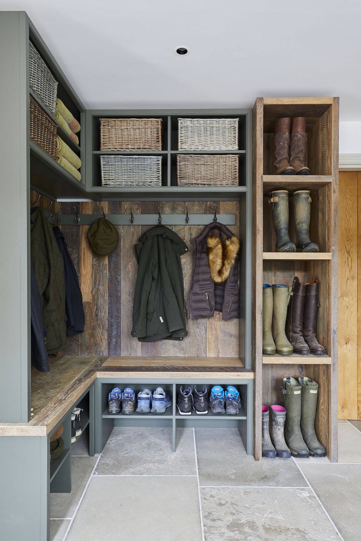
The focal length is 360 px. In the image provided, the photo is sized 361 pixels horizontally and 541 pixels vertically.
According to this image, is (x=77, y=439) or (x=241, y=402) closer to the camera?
(x=77, y=439)

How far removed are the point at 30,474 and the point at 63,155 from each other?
1.67 metres

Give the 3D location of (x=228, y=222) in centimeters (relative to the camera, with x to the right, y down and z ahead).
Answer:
(39, -39, 286)

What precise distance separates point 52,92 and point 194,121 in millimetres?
985

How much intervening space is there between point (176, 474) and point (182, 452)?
28cm

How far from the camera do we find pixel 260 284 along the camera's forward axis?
2.37 meters

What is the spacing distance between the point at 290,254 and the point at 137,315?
1215mm

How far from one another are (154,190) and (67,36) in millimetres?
1040

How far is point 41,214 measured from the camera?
87.4 inches

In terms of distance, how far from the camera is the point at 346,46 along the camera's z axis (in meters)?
1.83

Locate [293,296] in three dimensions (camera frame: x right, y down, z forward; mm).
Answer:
(798, 181, 2520)

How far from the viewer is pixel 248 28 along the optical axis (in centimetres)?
168

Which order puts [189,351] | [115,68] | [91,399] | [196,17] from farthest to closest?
[189,351]
[91,399]
[115,68]
[196,17]

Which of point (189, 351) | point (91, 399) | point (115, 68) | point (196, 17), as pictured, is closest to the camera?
point (196, 17)

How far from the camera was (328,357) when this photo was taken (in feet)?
7.69

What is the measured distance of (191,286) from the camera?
2.87m

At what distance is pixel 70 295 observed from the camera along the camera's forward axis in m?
2.61

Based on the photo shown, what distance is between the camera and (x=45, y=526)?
1556 millimetres

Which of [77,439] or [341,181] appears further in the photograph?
[341,181]

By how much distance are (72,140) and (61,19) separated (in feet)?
2.50

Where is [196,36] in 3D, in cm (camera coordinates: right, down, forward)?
(8, -114, 174)

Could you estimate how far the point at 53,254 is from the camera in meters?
2.26
